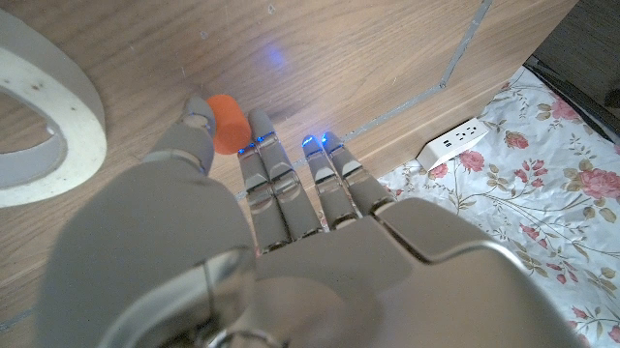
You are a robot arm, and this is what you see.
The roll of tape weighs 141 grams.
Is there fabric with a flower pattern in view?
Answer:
Yes, on the right side.
the depth at point <60, 113>? Tell me briefly.
Answer:
Maybe 110mm.
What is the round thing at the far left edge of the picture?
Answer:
It looks like a roll of white or cream tape.
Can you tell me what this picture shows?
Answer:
A grey robotic hand with blue lights on its fingers is holding a small orange object over a wood-grain surface, with a roll of tape on the left and a power strip and floral fabric on the right.
How far does the orange cap near <230, 123> lie from the point of view of this shot? Answer in a sentence.
Answer:
Its depth is about 126mm.
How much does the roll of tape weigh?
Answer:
141 grams.
